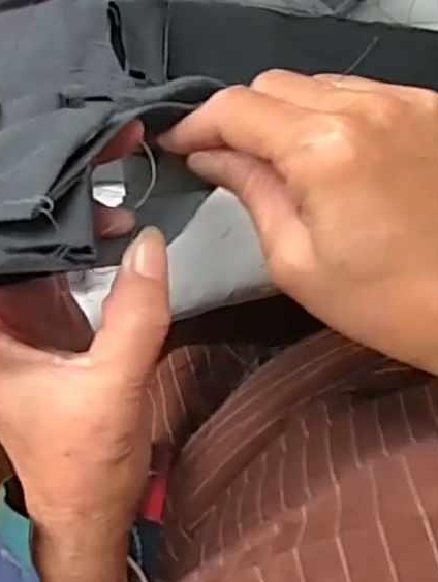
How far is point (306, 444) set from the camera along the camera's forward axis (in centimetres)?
33.7

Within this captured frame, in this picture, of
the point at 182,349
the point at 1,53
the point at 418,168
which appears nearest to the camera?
the point at 418,168

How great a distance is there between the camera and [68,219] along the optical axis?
20.0 centimetres

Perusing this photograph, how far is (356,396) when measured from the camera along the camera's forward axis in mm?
349

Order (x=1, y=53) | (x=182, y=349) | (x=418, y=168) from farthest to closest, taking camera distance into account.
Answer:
(x=182, y=349) > (x=1, y=53) > (x=418, y=168)

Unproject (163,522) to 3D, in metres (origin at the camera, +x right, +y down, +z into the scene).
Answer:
(-0.029, 0.119, 0.396)

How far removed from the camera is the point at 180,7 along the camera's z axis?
1.114ft

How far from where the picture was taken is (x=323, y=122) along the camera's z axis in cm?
21.2

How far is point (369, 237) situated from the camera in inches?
8.43

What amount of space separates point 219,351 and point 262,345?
2.9 centimetres

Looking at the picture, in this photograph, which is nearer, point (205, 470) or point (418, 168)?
point (418, 168)

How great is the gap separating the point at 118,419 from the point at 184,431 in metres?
0.20

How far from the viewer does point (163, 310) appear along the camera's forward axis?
22.3 centimetres

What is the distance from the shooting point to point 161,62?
336mm

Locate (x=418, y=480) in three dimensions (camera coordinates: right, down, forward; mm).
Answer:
(56, 52, 212)

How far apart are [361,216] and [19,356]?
0.374 ft

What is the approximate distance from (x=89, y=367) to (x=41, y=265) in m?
0.04

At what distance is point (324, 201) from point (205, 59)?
6.14 inches

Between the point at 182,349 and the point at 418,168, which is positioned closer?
the point at 418,168

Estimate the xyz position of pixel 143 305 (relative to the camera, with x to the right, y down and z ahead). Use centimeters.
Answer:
(-2.3, 0.4, 21.8)

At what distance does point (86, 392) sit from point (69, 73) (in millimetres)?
199

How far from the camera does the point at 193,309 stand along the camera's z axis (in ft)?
1.29

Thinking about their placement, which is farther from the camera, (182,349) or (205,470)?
(182,349)
